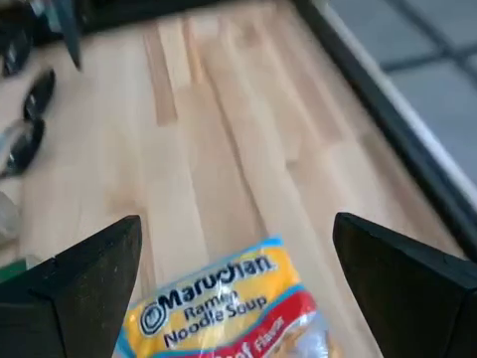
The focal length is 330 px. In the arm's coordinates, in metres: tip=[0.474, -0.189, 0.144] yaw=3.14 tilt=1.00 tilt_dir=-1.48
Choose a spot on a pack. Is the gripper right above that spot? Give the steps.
Pack: pixel (219, 307)
Spot straight below the gripper: (257, 315)
Error right in the picture ≈ -0.023 m
Error up in the picture ≈ 0.004 m
Picture right, in the arm's axes = (cos(yaw), sin(yaw)) = (cos(3.14), sin(3.14)) = (-1.000, 0.002)
Picture up, in the arm's axes = (-sin(yaw), cos(yaw)) = (-0.002, -1.000)
Move = error right × picture right + error up × picture up = -0.023 × (-1.000, 0.002) + 0.004 × (-0.002, -1.000) = (0.023, -0.004) m
Goal = tip + move = (0.474, -0.189) + (0.023, -0.004) = (0.497, -0.193) m
Distance to move = √(0.023² + (-0.004)²) = 0.023 m
Lined up (within 0.02 m)? 0.023 ≥ 0.02, so no
